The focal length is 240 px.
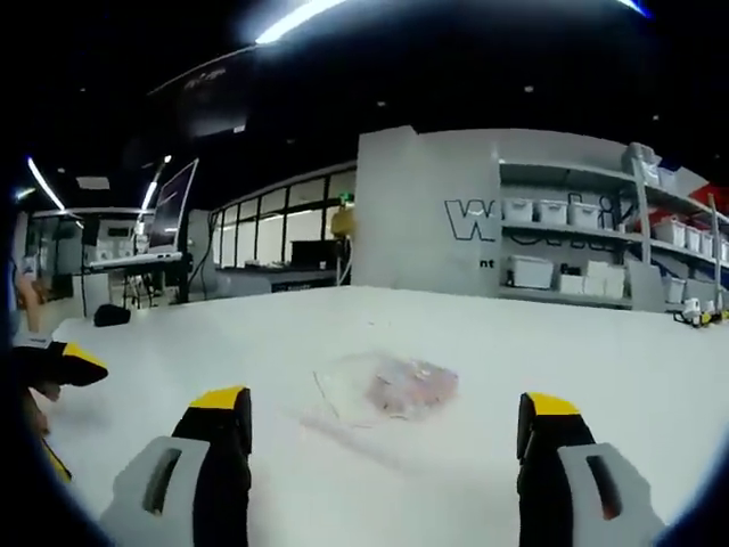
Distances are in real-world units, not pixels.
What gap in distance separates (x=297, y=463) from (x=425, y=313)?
500 mm

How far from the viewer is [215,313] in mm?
447

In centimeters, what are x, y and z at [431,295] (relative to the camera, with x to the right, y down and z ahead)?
(20.3, 4.7, 91.8)

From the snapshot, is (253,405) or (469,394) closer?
(253,405)

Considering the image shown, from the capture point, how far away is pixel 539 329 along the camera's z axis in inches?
16.66

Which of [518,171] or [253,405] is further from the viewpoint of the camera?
[518,171]

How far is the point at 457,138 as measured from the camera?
2613mm

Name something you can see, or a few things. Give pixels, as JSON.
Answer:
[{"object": "white table", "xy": [638, 376]}, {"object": "monitor", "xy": [171, 211]}, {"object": "clear resealable bag", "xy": [382, 391]}]

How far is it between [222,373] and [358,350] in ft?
0.596

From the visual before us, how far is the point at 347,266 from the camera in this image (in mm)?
2997

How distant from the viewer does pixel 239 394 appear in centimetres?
8.6

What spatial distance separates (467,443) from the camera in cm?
13.2

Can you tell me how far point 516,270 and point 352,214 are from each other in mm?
1978

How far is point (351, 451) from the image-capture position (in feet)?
0.419

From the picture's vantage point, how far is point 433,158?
2.764m

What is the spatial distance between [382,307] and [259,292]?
1.939 meters

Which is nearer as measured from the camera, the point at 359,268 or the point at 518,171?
the point at 518,171

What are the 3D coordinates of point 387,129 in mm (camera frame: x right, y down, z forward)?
(131, -2221, 2941)
